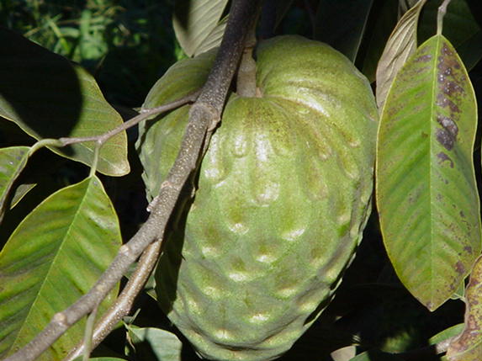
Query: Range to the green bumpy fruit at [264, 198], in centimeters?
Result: 46.6 centimeters
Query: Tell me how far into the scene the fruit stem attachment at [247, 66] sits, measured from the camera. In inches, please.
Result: 19.8 inches
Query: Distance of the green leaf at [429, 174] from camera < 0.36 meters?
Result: no
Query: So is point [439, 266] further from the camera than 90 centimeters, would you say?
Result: no
